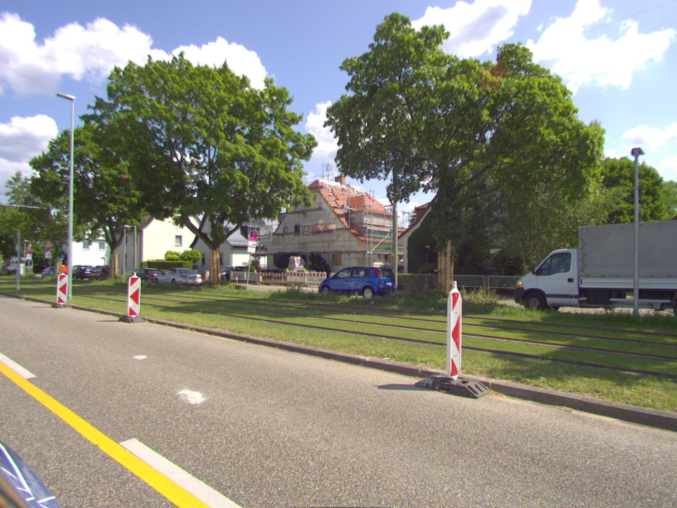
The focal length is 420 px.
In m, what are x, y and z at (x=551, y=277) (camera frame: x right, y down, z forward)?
(6.98, 0.76, 13.72)

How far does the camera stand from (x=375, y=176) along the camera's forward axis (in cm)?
1927

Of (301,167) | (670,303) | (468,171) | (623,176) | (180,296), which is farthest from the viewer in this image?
(623,176)

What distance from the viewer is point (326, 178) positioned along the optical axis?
39258mm

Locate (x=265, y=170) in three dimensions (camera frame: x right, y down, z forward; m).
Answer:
(-4.14, -4.60, 24.01)

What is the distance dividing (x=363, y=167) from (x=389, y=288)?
17.9 feet

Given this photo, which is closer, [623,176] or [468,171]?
[468,171]

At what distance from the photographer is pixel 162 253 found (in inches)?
2477

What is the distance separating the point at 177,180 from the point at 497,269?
783 inches

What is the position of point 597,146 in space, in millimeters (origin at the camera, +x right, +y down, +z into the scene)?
(8218, -3320, 13240)

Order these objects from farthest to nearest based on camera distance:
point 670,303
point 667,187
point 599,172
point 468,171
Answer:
point 667,187 > point 468,171 > point 599,172 > point 670,303

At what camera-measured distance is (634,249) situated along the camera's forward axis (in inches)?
480

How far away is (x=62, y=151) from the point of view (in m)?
35.3

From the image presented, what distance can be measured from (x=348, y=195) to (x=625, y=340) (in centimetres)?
3680

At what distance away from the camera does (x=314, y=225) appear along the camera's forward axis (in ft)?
129

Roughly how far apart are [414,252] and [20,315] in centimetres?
2544

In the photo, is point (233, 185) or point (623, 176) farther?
point (623, 176)

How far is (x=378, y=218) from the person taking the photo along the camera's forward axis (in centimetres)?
3999

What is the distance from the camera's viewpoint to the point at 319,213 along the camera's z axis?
40446 mm

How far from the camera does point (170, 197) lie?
2829 cm

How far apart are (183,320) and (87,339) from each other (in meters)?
2.97

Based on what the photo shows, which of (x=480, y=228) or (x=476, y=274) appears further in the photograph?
(x=476, y=274)

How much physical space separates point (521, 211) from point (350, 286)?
12.9 m
